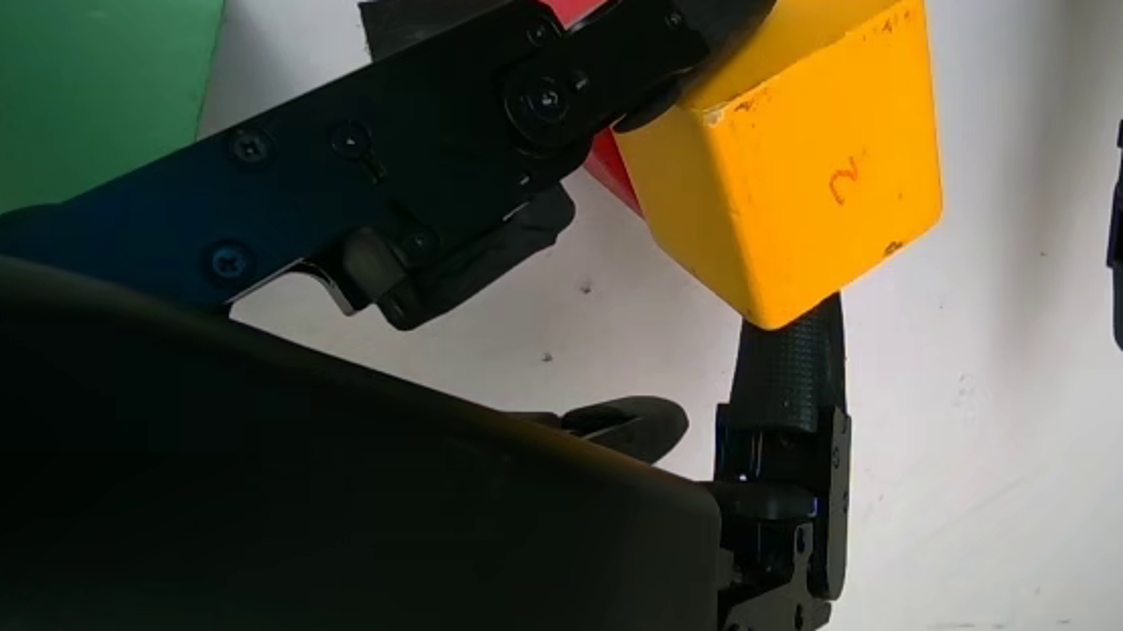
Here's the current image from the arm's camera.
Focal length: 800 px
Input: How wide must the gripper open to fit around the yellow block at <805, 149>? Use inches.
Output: Close to 2.4 inches.
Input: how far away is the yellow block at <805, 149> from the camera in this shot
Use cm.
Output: I'd estimate 13.4 centimeters.
